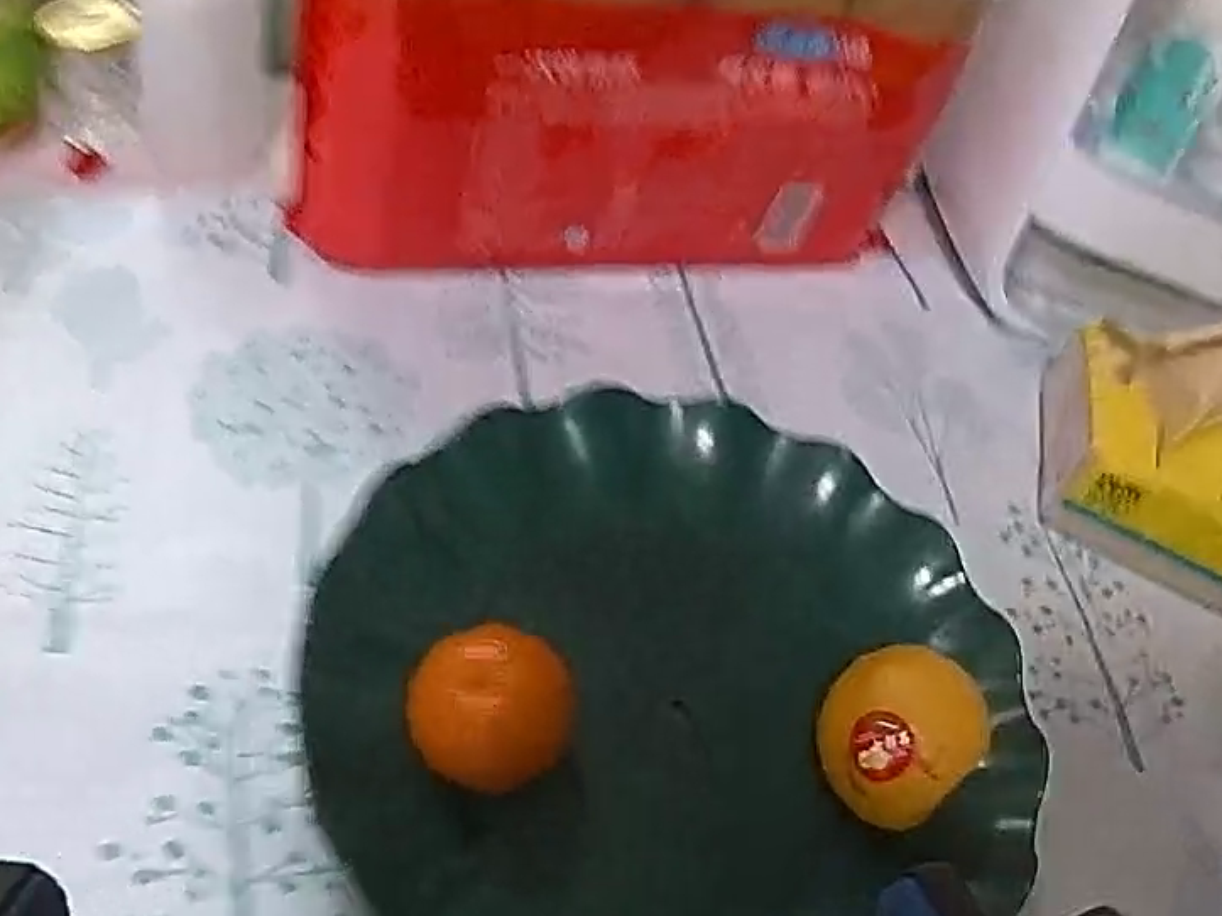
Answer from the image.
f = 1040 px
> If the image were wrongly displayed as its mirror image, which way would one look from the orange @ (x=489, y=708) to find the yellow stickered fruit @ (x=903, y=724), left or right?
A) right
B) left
B
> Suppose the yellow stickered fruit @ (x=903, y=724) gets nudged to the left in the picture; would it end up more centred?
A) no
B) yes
B
